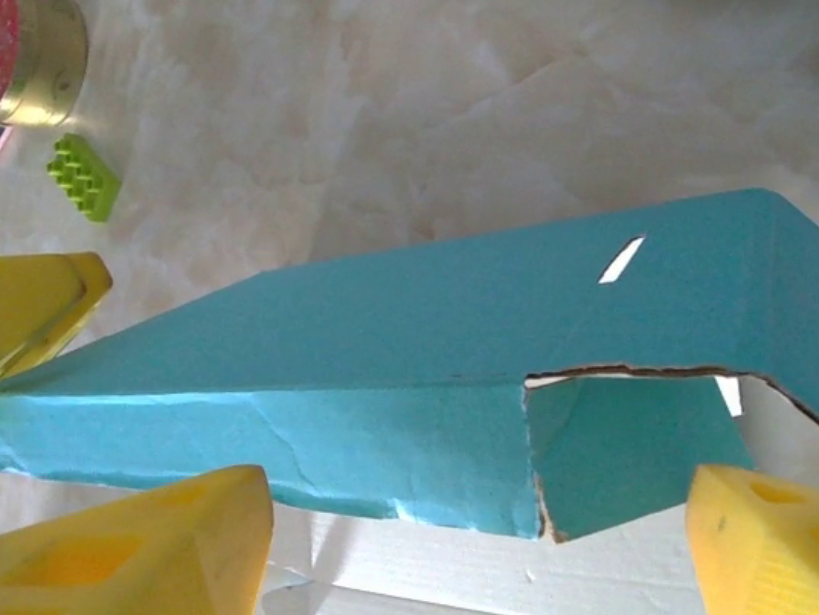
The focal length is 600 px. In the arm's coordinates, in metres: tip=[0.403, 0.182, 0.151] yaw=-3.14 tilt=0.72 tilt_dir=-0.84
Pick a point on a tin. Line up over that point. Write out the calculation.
Tin: pixel (22, 40)
Going straight down, the gripper lands at: (497, 486)
Gap right in the image ≈ -0.381 m
Gap up in the image ≈ 0.196 m
Image right, in the arm's axes = (cos(yaw), sin(yaw)) = (cos(-3.14), sin(-3.14)) = (-1.000, -0.002)
Image up, in the arm's axes = (-sin(yaw), cos(yaw)) = (0.002, -1.000)
Move = gap right × image right + gap up × image up = -0.381 × (-1.000, -0.002) + 0.196 × (0.002, -1.000) = (0.381, -0.195) m
New position = tip + move = (0.403, 0.182) + (0.381, -0.195) = (0.784, -0.013) m
Distance to move = √(0.381² + (-0.195)²) = 0.428 m
Lined up before moving (within 0.02 m)? 0.428 ≥ 0.02, so no
